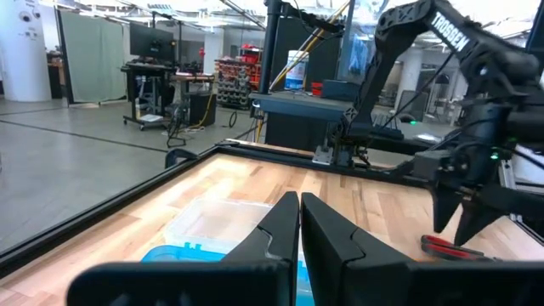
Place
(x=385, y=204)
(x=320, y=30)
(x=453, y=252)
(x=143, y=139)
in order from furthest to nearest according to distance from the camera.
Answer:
(x=143, y=139) > (x=320, y=30) > (x=385, y=204) > (x=453, y=252)

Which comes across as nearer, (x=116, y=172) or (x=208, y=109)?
(x=116, y=172)

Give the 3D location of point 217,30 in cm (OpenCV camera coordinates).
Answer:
(-90.6, -198.6, 433.8)

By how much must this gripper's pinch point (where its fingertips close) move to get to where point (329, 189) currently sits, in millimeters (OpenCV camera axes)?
(115, 58, 520)

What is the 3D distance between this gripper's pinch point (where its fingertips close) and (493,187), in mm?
361

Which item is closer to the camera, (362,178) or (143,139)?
(362,178)

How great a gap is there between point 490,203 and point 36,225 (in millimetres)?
2192

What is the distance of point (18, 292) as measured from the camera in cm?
28.4

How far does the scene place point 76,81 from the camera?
151.09 inches

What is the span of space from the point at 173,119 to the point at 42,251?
3.543 m

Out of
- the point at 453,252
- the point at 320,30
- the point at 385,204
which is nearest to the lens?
the point at 453,252

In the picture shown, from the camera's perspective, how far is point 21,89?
391.3 cm

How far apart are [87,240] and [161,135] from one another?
3.433 meters

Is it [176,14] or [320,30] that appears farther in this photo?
[176,14]

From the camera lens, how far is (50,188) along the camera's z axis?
6.797 ft

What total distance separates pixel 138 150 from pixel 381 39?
296.2 cm

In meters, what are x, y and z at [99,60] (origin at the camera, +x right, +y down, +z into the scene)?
(-2.571, -1.390, 3.993)

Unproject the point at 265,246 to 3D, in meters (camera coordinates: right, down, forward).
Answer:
(-0.002, 0.021, 0.065)

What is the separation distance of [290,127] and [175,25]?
13.365 ft

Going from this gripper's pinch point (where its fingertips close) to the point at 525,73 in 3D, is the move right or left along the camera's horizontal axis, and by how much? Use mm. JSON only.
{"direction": "right", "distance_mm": 302}

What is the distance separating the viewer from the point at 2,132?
3.073 metres

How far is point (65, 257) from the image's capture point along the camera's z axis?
13.13 inches

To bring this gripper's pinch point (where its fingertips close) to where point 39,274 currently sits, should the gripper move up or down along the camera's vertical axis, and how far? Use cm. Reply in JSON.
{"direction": "down", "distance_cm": 11.4}

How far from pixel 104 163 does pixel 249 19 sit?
2.999 metres

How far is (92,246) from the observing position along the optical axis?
0.360 m

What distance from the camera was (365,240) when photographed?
6.7cm

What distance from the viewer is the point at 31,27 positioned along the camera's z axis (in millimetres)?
3796
